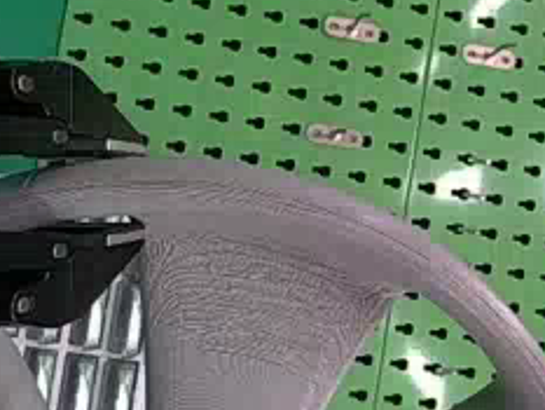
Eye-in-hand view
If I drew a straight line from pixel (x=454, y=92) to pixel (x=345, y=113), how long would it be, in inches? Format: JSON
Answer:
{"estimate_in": 6.3}
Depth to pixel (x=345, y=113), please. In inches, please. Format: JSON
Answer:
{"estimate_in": 27.3}
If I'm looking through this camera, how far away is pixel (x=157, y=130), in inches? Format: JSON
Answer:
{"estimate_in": 27.9}
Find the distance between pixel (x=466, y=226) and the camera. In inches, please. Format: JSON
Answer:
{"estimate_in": 26.9}
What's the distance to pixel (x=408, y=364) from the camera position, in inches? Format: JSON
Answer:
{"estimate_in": 27.3}
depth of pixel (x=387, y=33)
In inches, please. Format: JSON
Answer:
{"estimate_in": 27.2}
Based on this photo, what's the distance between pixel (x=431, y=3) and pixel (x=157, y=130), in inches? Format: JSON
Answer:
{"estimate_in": 16.6}
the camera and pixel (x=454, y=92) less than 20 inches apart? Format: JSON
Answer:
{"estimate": false}
